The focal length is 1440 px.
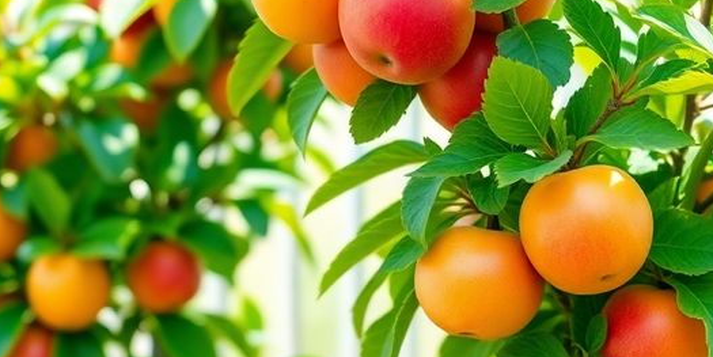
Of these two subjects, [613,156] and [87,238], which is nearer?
[613,156]

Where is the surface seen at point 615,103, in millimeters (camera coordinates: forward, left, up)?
(768, -139, 40)

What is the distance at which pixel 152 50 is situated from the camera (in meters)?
1.29

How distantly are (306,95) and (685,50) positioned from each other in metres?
0.23

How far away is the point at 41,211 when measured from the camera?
4.11 feet

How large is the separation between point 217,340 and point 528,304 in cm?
83

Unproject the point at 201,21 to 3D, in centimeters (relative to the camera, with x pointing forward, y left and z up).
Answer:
(119, 13, 13)

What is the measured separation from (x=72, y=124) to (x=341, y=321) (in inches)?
26.8

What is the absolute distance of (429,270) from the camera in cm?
76

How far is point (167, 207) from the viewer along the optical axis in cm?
135

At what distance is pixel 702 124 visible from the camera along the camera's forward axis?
989 mm

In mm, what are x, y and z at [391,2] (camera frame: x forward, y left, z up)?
(712, -17, 87)

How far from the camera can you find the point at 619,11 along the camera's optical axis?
850 millimetres

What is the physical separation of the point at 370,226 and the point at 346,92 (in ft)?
0.29

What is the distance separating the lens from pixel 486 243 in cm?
76

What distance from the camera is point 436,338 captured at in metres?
2.51

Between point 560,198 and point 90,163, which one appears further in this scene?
point 90,163

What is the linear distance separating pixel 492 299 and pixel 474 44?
15cm

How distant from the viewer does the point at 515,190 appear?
807 millimetres

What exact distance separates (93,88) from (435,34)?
1.89 feet

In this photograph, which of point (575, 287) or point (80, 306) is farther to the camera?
point (80, 306)
